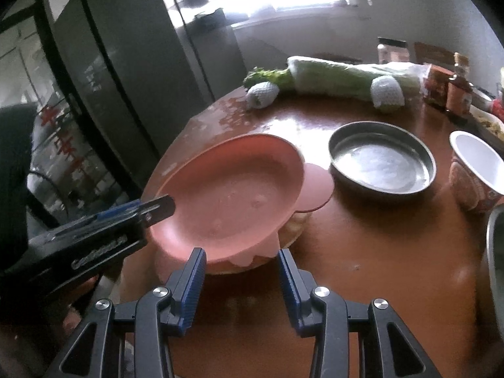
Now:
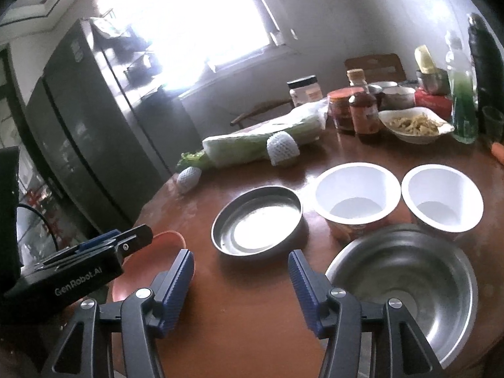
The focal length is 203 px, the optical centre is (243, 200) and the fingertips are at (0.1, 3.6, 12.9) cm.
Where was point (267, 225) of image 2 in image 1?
[384, 166]
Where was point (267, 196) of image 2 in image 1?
[381, 134]
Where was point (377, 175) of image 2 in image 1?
[490, 156]
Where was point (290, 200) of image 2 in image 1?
[408, 148]
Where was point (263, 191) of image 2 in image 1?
[377, 127]
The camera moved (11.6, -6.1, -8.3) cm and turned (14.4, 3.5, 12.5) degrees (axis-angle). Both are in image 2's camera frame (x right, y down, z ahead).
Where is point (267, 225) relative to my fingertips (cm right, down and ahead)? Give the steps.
Same point in image 1: (384, 166)
Lens distortion: too large to triangulate
Estimated depth ~ 29.5 cm
Right of the camera = (x - centre x) * depth / focal length = (267 - 243) * 29.5 / 203 = 3.5 cm
Down from the camera = (y - centre y) * depth / focal length = (225 - 200) * 29.5 / 203 = 3.6 cm
From the fingertips = (right, down, depth) - fingertips = (3.5, 3.6, 29.5) - (0.1, 3.6, 12.9) = (3.4, 0.0, 16.6) cm
Between the fingers? no
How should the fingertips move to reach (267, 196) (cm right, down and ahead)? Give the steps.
Same point in image 1: (381, 134)
Lens distortion: too large to triangulate
Estimated depth ~ 33.6 cm
Right of the camera = (x - centre x) * depth / focal length = (267 - 243) * 33.6 / 203 = 4.0 cm
Down from the camera = (y - centre y) * depth / focal length = (196 - 200) * 33.6 / 203 = -0.7 cm
From the fingertips = (right, down, depth) - fingertips = (4.0, -0.7, 33.6) - (0.1, 3.6, 12.9) = (3.9, -4.3, 20.7) cm
Between the fingers? no
